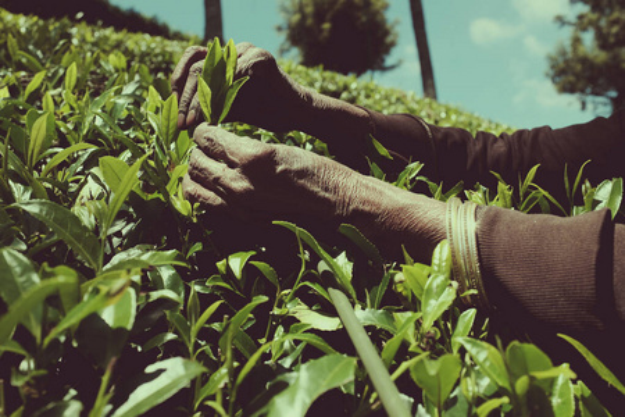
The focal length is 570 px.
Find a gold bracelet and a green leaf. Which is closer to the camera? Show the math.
Gold bracelet: pixel (465, 252), depth ~ 35.6 cm
Green leaf: pixel (65, 228), depth ~ 29.7 cm
Compare the depths: 29.7 < 35.6
Closer to the camera: green leaf
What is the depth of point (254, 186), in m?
0.37
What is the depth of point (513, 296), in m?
0.35
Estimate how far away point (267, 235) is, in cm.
39.6
